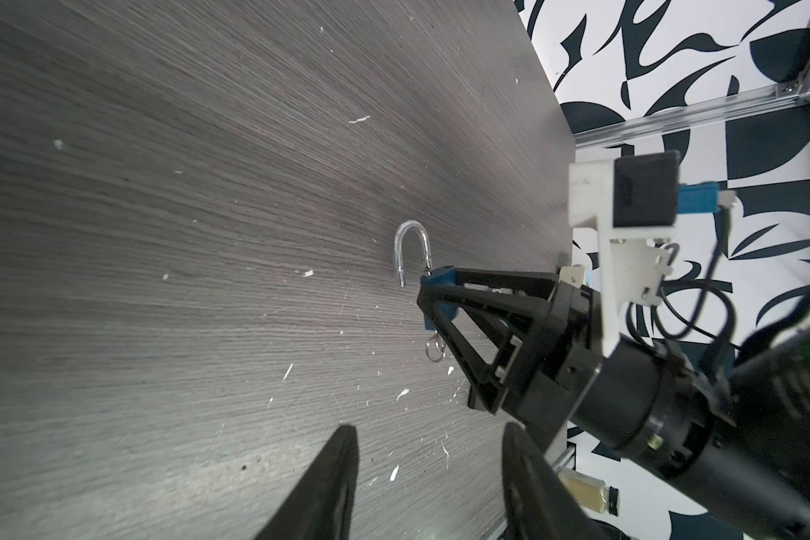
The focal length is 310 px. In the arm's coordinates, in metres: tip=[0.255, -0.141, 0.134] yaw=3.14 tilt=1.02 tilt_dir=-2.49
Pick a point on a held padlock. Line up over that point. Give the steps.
Held padlock: pixel (443, 279)
Where the gripper would land: (241, 377)
Gap right in the image ≈ 0.101 m
Gap up in the image ≈ 0.051 m
Image right, in the arm's axes = (cos(yaw), sin(yaw)) = (cos(3.14), sin(3.14)) = (-1.000, 0.002)
Image up, in the arm's axes = (-sin(yaw), cos(yaw)) = (-0.002, -1.000)
Move = gap right × image right + gap up × image up = 0.101 × (-1.000, 0.002) + 0.051 × (-0.002, -1.000) = (-0.101, -0.051) m
Target = tip + move = (0.255, -0.141) + (-0.101, -0.051) = (0.154, -0.192) m
Distance to move = √((-0.101)² + (-0.051)²) = 0.113 m
Already lined up (within 0.02 m)? 0.113 ≥ 0.02, so no
